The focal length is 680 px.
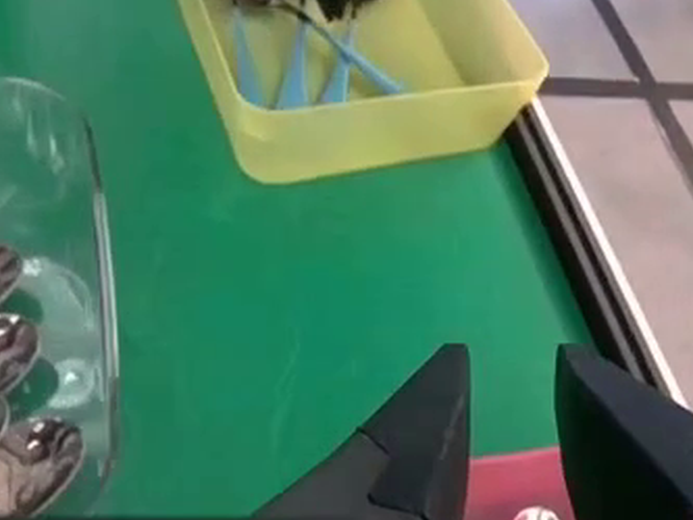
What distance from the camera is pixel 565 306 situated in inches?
15.02

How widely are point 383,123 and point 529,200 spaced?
0.366 ft

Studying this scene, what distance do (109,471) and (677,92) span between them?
195.7 centimetres

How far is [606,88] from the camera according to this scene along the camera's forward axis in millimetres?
1790

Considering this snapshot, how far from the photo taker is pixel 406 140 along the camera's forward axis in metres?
0.398

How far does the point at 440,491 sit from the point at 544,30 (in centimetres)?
201.7

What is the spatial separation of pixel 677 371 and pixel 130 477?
1313mm

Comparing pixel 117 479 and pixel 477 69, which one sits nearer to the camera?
pixel 117 479

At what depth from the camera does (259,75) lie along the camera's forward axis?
438 mm

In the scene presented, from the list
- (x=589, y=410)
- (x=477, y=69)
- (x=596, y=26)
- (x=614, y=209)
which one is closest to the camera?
(x=589, y=410)

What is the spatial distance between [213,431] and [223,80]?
7.05 inches

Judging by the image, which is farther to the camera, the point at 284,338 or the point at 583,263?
the point at 583,263

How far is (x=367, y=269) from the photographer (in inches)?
14.73

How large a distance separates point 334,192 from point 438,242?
0.218 ft

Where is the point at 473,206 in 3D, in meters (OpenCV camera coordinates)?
(0.079, -0.033, 0.411)

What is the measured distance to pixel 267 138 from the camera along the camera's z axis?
0.358 metres

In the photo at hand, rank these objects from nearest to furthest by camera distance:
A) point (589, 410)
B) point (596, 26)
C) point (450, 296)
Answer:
1. point (589, 410)
2. point (450, 296)
3. point (596, 26)

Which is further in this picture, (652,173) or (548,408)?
(652,173)

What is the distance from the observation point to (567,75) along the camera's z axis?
1.789m

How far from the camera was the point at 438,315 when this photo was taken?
1.196 ft

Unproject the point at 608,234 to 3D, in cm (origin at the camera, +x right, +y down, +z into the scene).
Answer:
(61.3, -6.1, 151.4)

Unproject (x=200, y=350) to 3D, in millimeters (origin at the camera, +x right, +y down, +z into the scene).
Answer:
(-67, 43, 336)

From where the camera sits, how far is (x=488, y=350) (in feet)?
1.174
